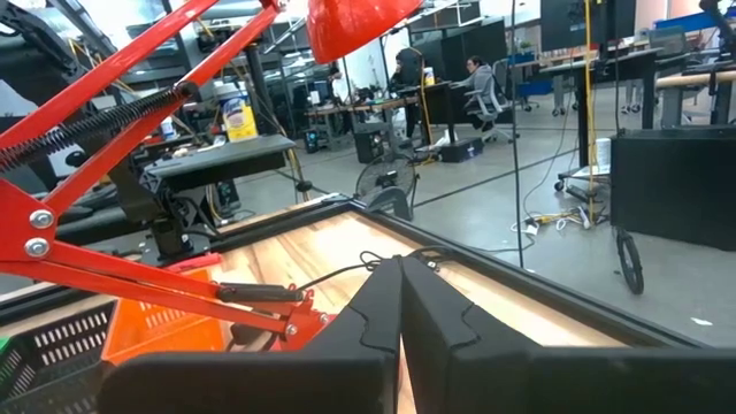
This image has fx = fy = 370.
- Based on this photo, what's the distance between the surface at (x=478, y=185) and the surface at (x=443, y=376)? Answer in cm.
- They're about 372.6 centimeters apart.
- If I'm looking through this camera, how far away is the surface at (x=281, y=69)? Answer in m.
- I'd say 5.573 meters.
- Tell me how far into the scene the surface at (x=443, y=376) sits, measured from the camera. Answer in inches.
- 2.6 inches, roughly.
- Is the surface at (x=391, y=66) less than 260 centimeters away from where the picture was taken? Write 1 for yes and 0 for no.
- 0
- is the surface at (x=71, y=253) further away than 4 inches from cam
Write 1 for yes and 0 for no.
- 1
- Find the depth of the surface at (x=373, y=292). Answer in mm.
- Estimated at 79 millimeters.
